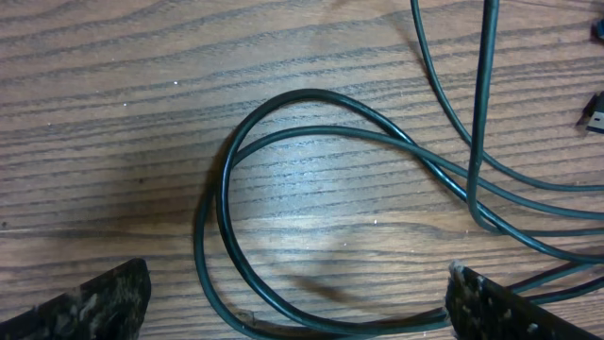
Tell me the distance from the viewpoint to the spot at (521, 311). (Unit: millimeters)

66 millimeters.

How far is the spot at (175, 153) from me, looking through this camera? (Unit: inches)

5.4 inches.

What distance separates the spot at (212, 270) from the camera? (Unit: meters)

0.137 meters.

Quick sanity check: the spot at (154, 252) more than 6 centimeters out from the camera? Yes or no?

Yes.

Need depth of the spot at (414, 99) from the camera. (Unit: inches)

6.4 inches.

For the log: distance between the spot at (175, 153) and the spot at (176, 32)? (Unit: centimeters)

5.5 centimeters.

